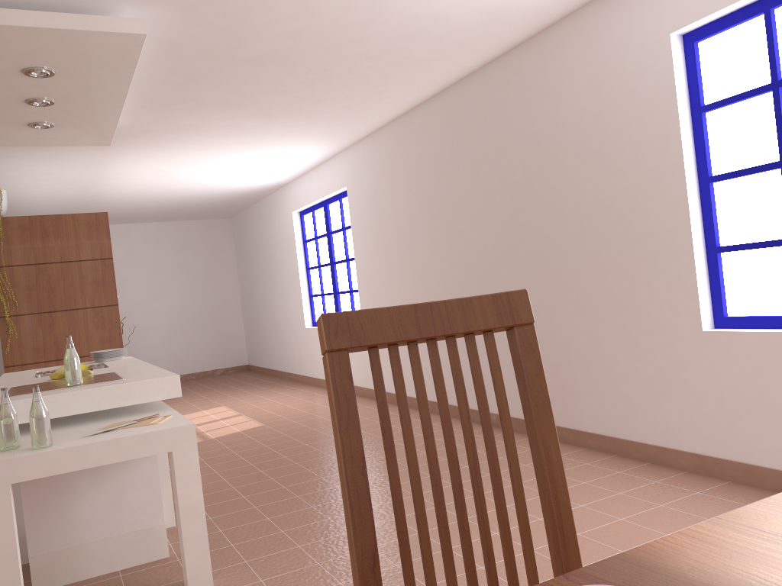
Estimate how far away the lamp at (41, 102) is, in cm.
384.5
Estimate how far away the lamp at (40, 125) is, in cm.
429.1
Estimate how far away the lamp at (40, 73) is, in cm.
339.3
